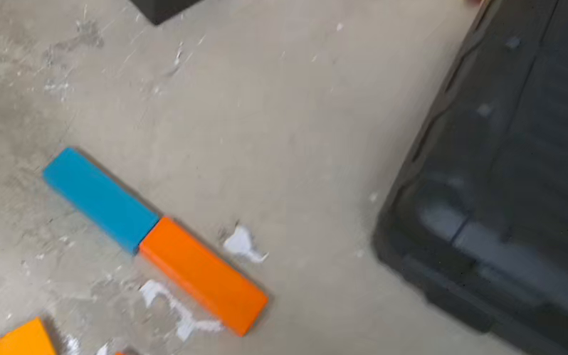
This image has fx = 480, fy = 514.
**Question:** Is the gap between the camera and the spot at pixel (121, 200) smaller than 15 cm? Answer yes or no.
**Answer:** no

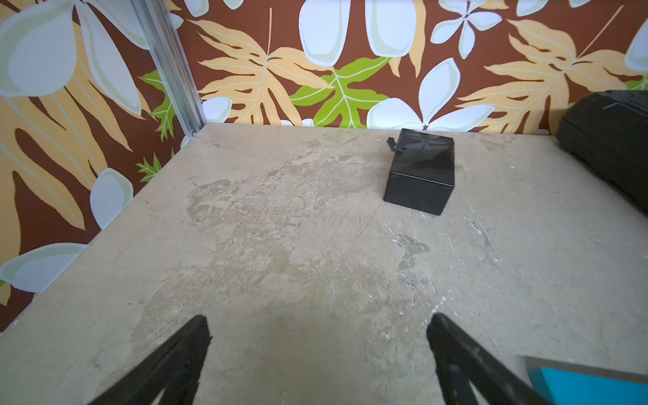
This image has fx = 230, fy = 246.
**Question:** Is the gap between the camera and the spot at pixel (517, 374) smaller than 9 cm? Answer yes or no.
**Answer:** no

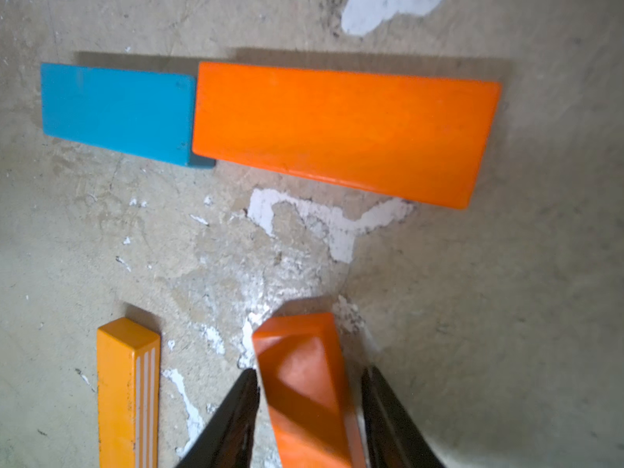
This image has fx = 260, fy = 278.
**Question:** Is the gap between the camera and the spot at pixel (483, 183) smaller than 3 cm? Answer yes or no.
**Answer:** no

